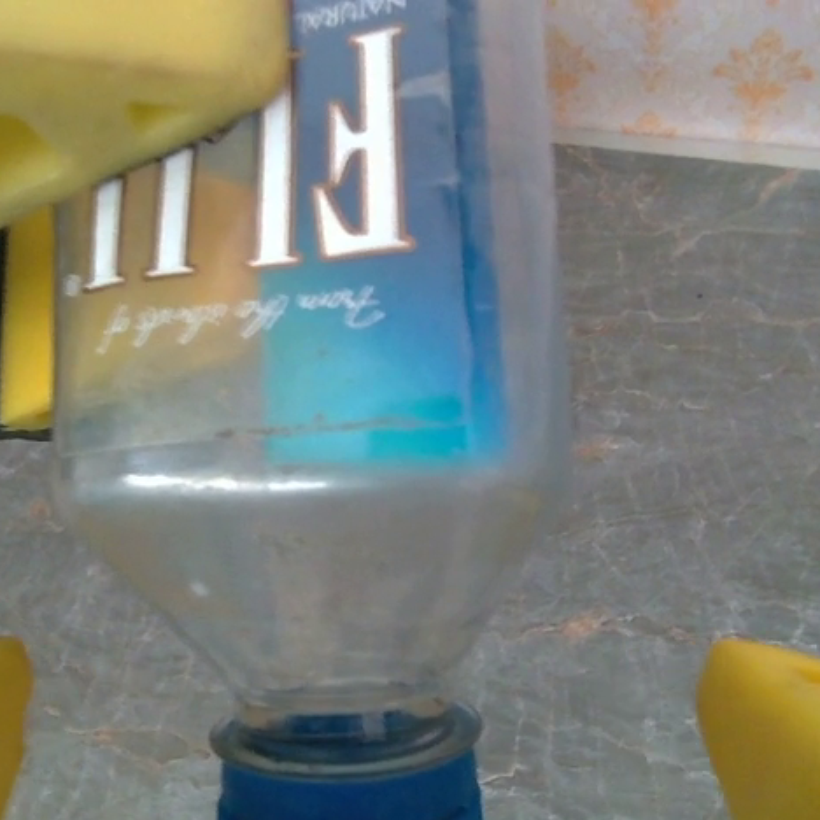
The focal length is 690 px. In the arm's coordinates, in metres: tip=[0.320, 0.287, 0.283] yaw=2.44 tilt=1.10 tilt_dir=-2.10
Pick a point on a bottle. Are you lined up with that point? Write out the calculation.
Bottle: at (314, 367)
Spot straight below the gripper: (369, 672)
Gap right in the picture ≈ 0.009 m, after correcting for the viewing angle (in raw pixels, the point is left of the landing spot)
Gap up in the picture ≈ 0.017 m
Picture right, in the arm's axes = (cos(yaw), sin(yaw)) = (cos(2.44), sin(2.44)) = (-0.764, 0.645)
Picture up, in the arm's axes = (-sin(yaw), cos(yaw)) = (-0.645, -0.764)
Move = gap right × picture right + gap up × picture up = 0.009 × (-0.764, 0.645) + 0.017 × (-0.645, -0.764) = (-0.018, -0.007) m
Goal = tip + move = (0.320, 0.287) + (-0.018, -0.007) = (0.302, 0.280) m
Length of the move = √((-0.018)² + (-0.007)²) = 0.019 m
Lined up (within 0.02 m)? 0.019 < 0.02, so yes
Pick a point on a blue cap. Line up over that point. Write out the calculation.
Blue cap: at (326, 815)
Spot straight below the gripper: (369, 672)
Gap right in the picture ≈ -0.002 m
Gap up in the picture ≈ -0.018 m
Picture right, in the arm's axes = (cos(yaw), sin(yaw)) = (cos(2.44), sin(2.44)) = (-0.764, 0.645)
Picture up, in the arm's axes = (-sin(yaw), cos(yaw)) = (-0.645, -0.764)
Move = gap right × picture right + gap up × picture up = -0.002 × (-0.764, 0.645) + (-0.018) × (-0.645, -0.764) = (0.013, 0.012) m
Goal = tip + move = (0.320, 0.287) + (0.013, 0.012) = (0.333, 0.299) m
Length of the move = √(0.013² + 0.012²) = 0.018 m
Lined up before the move (within 0.02 m)? 0.018 < 0.02, so yes
